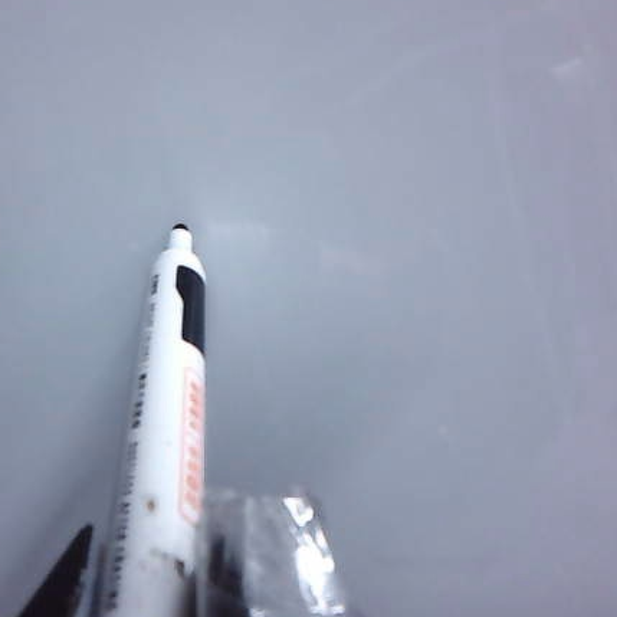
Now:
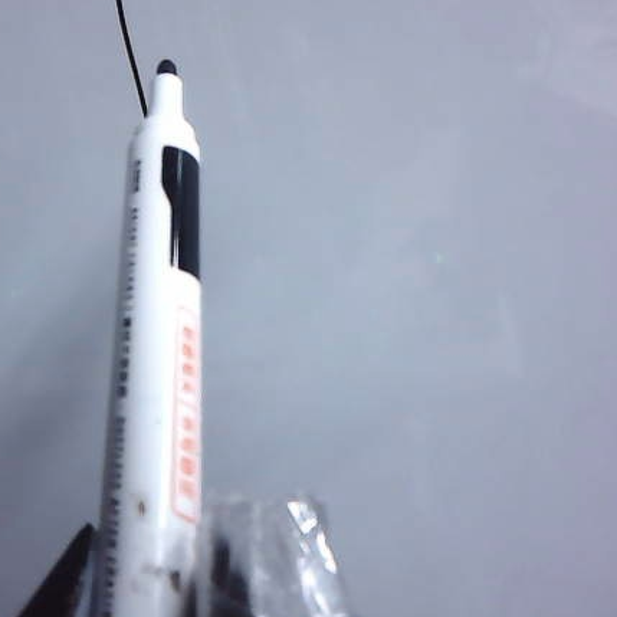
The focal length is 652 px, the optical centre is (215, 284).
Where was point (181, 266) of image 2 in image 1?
moved
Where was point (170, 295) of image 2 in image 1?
moved
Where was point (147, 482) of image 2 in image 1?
moved
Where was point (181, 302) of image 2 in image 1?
moved
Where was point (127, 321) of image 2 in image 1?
moved
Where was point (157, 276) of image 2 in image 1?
moved
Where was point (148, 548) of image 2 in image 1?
moved
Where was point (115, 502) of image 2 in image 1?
on the gripper
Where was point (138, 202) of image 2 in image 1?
moved
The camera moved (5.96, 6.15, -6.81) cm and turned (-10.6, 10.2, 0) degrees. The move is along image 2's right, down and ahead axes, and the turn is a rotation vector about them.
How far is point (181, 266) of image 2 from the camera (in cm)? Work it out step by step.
Match in image 1: it moved, so can't triangulate
Depth by eye ≈ 11.0 cm
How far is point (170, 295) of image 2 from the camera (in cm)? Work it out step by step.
Match in image 1: it moved, so can't triangulate
Depth by eye ≈ 10.6 cm
